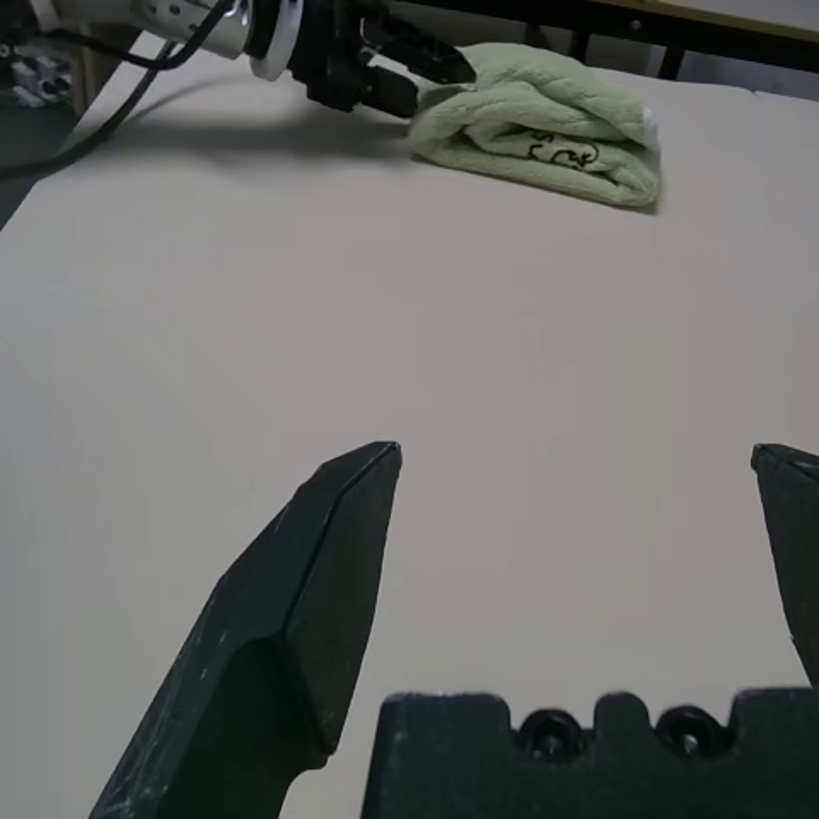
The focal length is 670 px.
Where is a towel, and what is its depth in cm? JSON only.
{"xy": [540, 120], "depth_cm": 42.9}
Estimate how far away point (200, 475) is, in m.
0.219
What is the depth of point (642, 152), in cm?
45.0
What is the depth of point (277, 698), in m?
0.080
